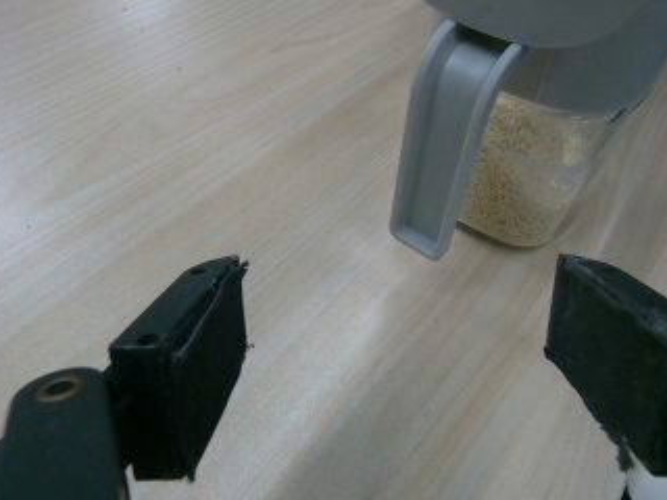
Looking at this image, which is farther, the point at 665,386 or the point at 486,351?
the point at 486,351

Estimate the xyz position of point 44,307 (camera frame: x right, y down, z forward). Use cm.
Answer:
(-10.7, 2.1, 17.5)

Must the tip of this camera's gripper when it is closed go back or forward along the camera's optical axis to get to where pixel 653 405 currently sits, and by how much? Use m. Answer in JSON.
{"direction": "back", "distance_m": 0.045}

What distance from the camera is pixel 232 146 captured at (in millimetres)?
234

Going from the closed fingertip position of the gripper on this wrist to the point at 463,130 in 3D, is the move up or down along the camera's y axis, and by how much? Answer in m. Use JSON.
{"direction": "up", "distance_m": 0.041}

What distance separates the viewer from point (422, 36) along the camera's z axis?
0.306 metres

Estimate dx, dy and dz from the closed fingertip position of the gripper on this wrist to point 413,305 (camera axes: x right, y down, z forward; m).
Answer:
(0.014, 0.014, 0.060)

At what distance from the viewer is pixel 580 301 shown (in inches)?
3.40

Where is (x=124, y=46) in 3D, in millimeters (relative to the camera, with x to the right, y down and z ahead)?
(-134, -131, 298)

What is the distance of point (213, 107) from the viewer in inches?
10.05

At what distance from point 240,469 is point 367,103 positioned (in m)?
0.198

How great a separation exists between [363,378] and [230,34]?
10.12 inches

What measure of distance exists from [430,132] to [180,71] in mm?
204

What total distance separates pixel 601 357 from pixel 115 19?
0.361 m

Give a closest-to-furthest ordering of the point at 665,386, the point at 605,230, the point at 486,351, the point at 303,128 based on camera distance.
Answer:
the point at 665,386 → the point at 486,351 → the point at 605,230 → the point at 303,128

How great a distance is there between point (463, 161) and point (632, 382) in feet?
0.242

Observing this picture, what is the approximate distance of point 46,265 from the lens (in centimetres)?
18.8

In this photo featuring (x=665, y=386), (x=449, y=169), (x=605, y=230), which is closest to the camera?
(x=665, y=386)

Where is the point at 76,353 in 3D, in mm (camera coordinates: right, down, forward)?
(-90, 36, 163)

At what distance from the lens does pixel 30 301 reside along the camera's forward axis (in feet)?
0.581

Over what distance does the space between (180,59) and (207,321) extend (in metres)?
0.259

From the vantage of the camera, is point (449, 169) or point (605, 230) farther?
point (605, 230)

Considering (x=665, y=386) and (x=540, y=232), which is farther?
(x=540, y=232)

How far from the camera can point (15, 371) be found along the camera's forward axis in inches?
6.28

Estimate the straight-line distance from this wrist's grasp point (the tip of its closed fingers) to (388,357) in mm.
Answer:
56

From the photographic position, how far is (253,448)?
142mm

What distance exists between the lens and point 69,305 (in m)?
0.176
